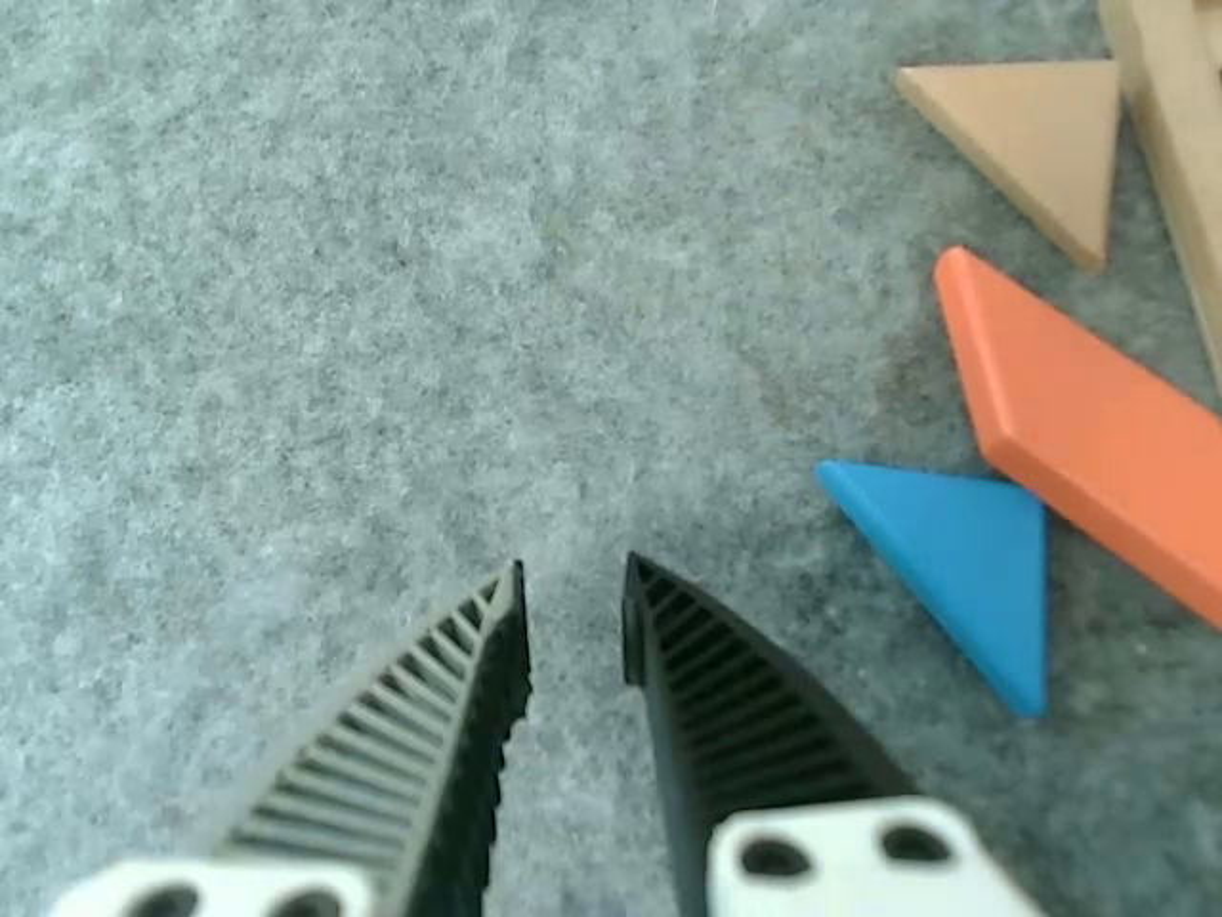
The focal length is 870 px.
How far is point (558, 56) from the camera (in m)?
0.145
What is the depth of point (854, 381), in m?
0.131
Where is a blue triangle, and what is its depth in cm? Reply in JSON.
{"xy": [965, 553], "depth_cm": 12.1}
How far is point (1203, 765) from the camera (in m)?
0.119
